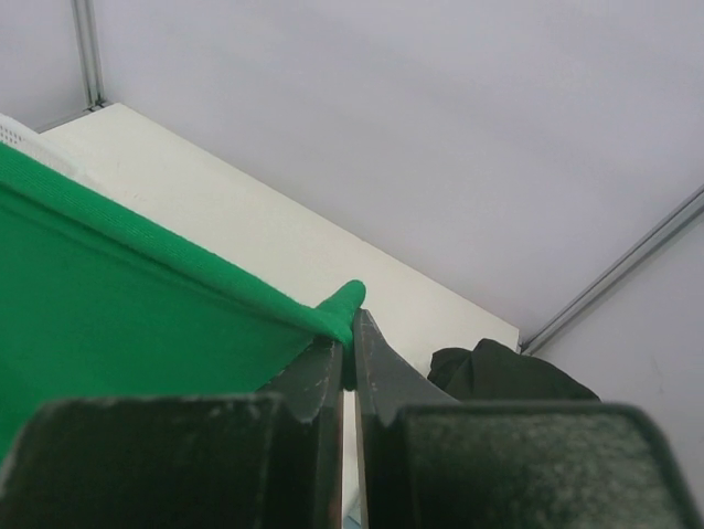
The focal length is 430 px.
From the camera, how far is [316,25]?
745mm

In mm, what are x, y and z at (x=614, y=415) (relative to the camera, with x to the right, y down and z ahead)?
(20, 12, 33)

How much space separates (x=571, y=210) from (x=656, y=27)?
0.287 meters

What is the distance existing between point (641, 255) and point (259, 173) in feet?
2.570

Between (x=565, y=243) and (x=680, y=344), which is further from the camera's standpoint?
(x=565, y=243)

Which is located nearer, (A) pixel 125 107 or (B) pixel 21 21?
(B) pixel 21 21

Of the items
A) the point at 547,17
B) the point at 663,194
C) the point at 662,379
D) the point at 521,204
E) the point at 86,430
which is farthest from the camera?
the point at 521,204

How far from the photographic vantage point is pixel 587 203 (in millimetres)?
733

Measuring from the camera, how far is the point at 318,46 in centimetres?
76.6

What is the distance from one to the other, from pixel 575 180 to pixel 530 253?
0.168 m

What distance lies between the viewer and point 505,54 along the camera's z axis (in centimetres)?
65.3

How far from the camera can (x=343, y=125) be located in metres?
0.837

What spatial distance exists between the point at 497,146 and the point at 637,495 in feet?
2.548

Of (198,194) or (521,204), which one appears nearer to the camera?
(521,204)

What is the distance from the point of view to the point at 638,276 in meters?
0.726

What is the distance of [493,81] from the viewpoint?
26.82 inches

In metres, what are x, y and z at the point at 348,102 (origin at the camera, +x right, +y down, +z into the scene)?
(-0.007, -0.303, 0.805)

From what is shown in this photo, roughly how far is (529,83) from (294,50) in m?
0.416

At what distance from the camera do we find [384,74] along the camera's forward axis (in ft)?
2.448

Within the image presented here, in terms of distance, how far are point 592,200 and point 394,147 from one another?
0.359 metres

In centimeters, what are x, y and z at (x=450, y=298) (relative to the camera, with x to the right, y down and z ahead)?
(21.8, 7.6, 94.9)

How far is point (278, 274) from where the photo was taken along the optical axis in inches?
33.24

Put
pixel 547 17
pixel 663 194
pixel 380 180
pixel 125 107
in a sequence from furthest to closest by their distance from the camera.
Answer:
pixel 125 107 > pixel 380 180 > pixel 663 194 > pixel 547 17
